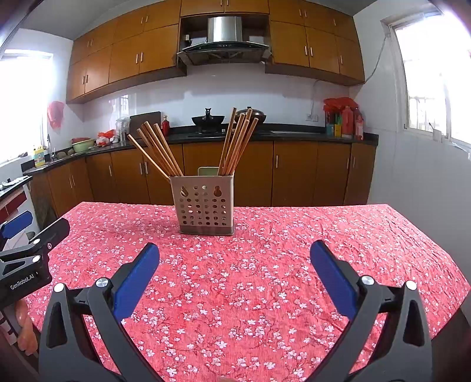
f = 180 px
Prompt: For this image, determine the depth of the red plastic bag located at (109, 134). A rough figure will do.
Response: ~178 centimeters.

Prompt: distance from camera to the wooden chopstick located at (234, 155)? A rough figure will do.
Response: ~32 centimeters.

